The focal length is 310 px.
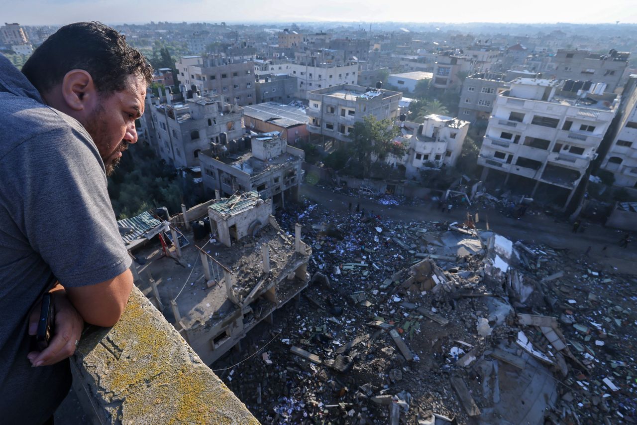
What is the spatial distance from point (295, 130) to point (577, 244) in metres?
26.9

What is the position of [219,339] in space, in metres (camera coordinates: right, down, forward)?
(-3.93, 5.04, 12.54)

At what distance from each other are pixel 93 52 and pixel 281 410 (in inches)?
522

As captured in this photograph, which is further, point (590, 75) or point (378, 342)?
point (590, 75)

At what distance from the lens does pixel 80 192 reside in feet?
5.00

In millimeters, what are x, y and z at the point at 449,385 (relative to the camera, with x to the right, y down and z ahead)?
(5337, 7029, 12812)

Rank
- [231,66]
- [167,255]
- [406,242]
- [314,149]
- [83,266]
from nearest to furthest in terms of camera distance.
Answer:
[83,266] < [167,255] < [406,242] < [314,149] < [231,66]

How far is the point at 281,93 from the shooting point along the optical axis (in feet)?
158

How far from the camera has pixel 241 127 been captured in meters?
28.0

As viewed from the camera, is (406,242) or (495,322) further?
(406,242)

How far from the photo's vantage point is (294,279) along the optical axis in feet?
50.0

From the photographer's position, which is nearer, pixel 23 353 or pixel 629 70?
pixel 23 353

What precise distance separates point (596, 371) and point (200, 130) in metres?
27.9

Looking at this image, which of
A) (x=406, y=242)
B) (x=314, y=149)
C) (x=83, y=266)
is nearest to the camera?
(x=83, y=266)

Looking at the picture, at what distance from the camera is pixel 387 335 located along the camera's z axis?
14.7 m

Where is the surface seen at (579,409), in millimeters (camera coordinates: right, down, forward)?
(10378, 7830, 12539)

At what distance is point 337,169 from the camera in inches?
1150

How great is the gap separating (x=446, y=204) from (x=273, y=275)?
17481 mm

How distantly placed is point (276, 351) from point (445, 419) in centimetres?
716

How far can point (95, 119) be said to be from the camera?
7.02 ft

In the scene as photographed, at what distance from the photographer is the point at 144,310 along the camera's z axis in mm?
2555

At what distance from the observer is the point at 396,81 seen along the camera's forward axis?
60.2 metres

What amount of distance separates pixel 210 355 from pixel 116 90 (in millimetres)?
12419
